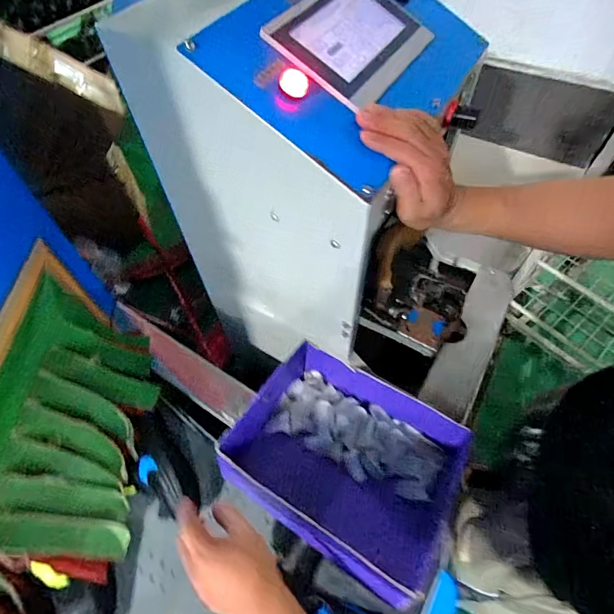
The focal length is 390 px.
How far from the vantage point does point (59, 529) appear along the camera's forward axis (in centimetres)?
58.6

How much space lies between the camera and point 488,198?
0.47m

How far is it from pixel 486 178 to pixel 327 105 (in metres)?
0.88

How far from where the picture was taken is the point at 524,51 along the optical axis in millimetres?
866

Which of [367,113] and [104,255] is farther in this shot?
[104,255]

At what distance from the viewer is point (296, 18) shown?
0.42m

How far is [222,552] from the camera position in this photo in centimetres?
43.1

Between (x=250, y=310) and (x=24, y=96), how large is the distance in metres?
1.33

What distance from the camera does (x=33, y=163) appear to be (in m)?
1.53

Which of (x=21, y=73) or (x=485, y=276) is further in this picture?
(x=21, y=73)

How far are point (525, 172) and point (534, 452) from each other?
2.642 ft

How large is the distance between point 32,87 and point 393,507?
68.04 inches

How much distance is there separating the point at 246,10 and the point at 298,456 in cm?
66.6

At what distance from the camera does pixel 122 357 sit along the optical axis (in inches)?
30.18

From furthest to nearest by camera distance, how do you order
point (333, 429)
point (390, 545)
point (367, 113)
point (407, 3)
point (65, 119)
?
point (65, 119) > point (333, 429) > point (390, 545) > point (407, 3) > point (367, 113)

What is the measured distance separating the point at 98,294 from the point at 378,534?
713 mm

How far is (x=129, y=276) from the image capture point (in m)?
1.79

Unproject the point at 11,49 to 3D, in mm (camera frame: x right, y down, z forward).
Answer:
(-1013, -880, 1222)

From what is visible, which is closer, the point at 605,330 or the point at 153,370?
the point at 153,370

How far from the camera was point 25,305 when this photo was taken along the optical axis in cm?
61.9

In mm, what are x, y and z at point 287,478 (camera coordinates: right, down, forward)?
(-36, 291, 684)

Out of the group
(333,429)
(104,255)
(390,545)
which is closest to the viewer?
(390,545)

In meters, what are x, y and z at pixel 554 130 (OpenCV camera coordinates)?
(0.635, -0.459, 1.009)
